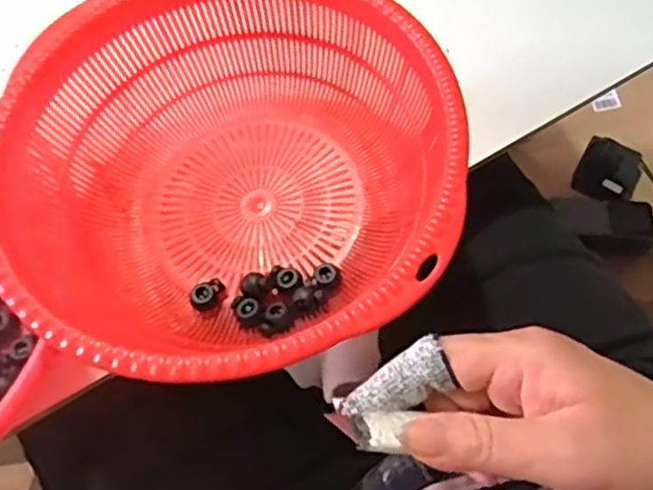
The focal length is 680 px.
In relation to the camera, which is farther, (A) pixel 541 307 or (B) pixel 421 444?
(A) pixel 541 307

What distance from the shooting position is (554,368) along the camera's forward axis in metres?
0.244

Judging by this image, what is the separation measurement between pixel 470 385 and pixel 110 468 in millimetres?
245

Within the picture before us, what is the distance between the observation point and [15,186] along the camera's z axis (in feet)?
1.187

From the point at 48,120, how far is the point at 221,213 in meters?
0.113

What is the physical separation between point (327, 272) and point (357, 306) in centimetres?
8.3

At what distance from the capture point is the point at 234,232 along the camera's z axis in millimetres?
413

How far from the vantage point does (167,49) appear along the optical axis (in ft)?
1.401

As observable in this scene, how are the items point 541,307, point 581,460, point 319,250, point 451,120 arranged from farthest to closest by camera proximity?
point 541,307 → point 319,250 → point 451,120 → point 581,460

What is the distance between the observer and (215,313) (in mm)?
390

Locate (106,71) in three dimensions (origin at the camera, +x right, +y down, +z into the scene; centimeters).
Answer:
(-13.2, -10.6, 42.7)

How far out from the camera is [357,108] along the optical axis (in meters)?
0.427

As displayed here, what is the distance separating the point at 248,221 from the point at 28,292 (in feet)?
0.419

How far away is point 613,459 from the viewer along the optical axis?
0.224 m

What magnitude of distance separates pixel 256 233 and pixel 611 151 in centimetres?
63.1

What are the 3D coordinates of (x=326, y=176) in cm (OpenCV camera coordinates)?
(0.1, -4.3, 42.3)

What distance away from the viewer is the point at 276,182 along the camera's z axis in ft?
1.379

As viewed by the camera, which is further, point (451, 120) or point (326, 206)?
point (326, 206)

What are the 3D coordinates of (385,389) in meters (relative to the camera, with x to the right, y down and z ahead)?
(0.024, 0.055, 0.269)

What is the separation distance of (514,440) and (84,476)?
283 mm

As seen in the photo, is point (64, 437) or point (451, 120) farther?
point (64, 437)

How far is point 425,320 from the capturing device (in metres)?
0.440

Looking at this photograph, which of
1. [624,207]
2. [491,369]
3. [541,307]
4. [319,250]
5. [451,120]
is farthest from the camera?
[624,207]
